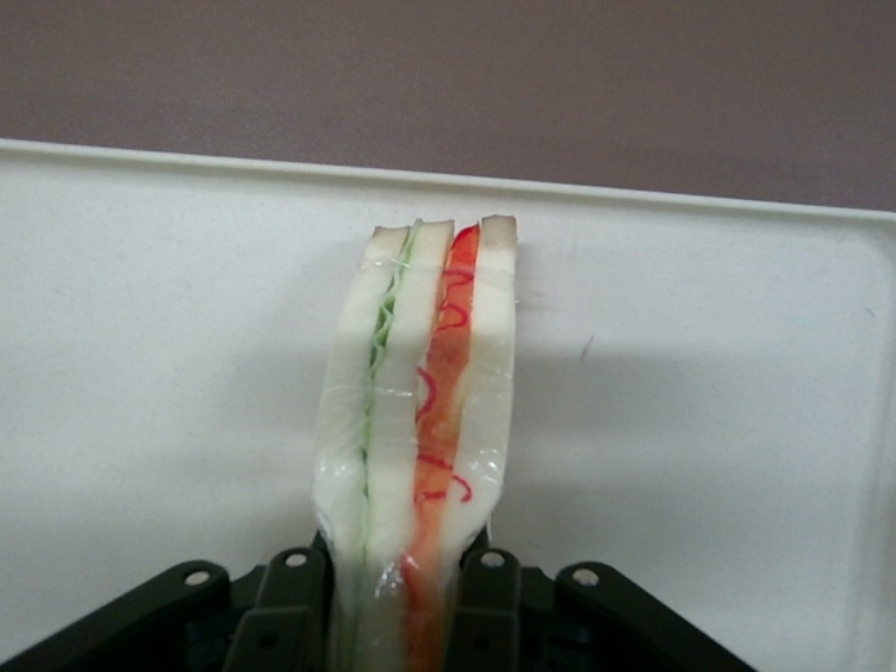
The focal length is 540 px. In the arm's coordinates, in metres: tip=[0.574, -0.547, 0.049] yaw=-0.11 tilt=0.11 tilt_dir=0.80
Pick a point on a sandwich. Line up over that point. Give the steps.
Sandwich: pixel (420, 419)
Spot straight below the gripper: (411, 517)
Error right in the image ≈ 0.002 m
Error up in the image ≈ 0.036 m
Image right, in the arm's axes = (cos(yaw), sin(yaw)) = (cos(-0.11), sin(-0.11)) = (0.994, -0.110)
Image up, in the arm's axes = (-sin(yaw), cos(yaw)) = (0.110, 0.994)
Move = error right × image right + error up × image up = 0.002 × (0.994, -0.110) + 0.036 × (0.110, 0.994) = (0.006, 0.036) m
Goal = tip + move = (0.574, -0.547) + (0.006, 0.036) = (0.580, -0.511) m
Length of the move = √(0.006² + 0.036²) = 0.036 m
Already lined up (within 0.02 m)? 0.036 ≥ 0.02, so no
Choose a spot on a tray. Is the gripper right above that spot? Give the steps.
Tray: pixel (168, 363)
Spot straight below the gripper: (411, 517)
Error right in the image ≈ -0.087 m
Error up in the image ≈ 0.043 m
Image right, in the arm's axes = (cos(yaw), sin(yaw)) = (cos(-0.11), sin(-0.11)) = (0.994, -0.110)
Image up, in the arm's axes = (-sin(yaw), cos(yaw)) = (0.110, 0.994)
Move = error right × image right + error up × image up = -0.087 × (0.994, -0.110) + 0.043 × (0.110, 0.994) = (-0.082, 0.052) m
Goal = tip + move = (0.574, -0.547) + (-0.082, 0.052) = (0.492, -0.495) m
Length of the move = √((-0.082)² + 0.052²) = 0.097 m
Lined up (within 0.02 m)? 0.097 ≥ 0.02, so no
